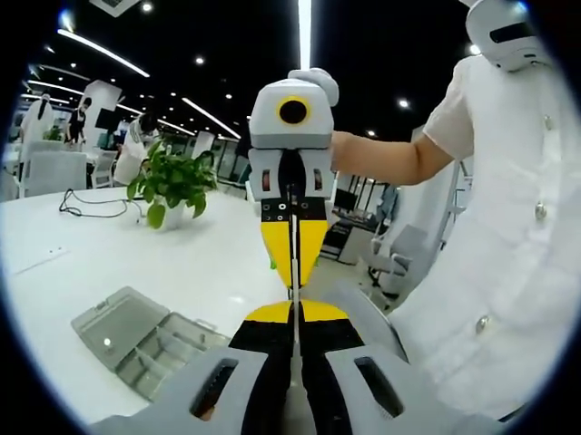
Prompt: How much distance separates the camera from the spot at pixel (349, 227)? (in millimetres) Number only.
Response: 3105

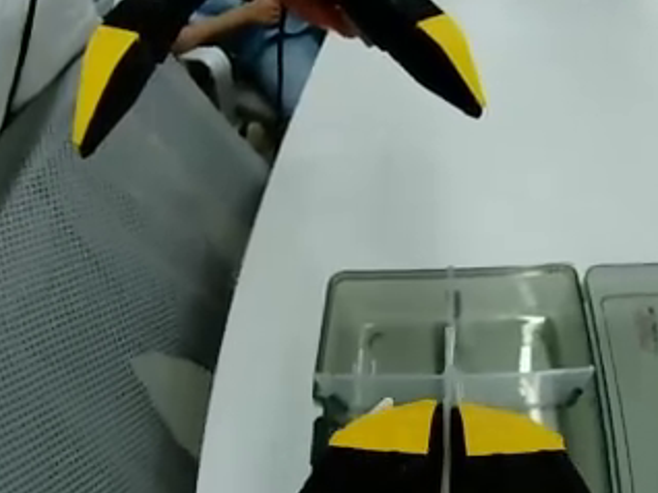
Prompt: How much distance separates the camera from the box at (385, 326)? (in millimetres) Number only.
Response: 234

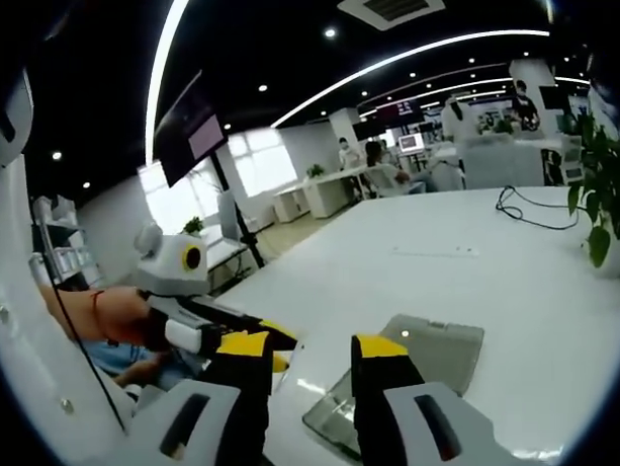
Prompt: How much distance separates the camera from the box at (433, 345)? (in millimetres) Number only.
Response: 244

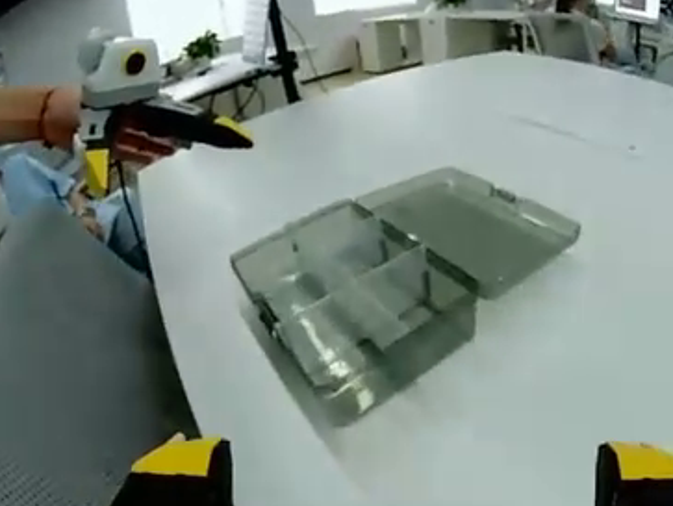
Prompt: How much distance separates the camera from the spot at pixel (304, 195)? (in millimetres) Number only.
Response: 480

